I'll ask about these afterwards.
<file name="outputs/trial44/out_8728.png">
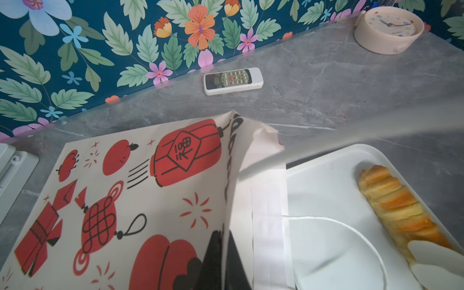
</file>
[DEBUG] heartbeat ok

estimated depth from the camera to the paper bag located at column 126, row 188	16.1 cm
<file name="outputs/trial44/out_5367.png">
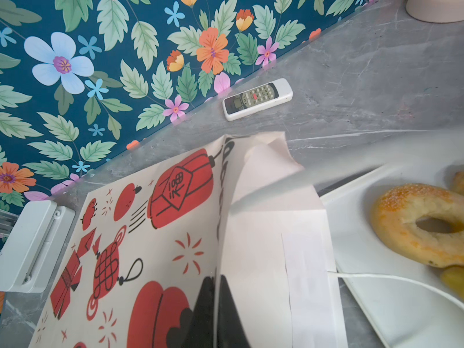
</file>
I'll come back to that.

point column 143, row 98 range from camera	39.4 cm
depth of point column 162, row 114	43.7 cm
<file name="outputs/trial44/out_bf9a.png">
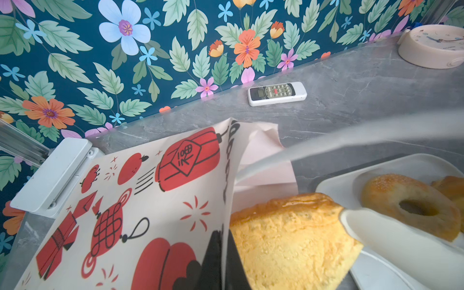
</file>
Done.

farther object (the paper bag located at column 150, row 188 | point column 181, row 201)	the paper bag located at column 150, row 188
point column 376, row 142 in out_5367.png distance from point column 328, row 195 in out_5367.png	11.7 cm
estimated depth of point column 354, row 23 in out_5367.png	45.4 cm
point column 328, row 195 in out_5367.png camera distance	27.6 cm
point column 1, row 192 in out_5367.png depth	37.4 cm
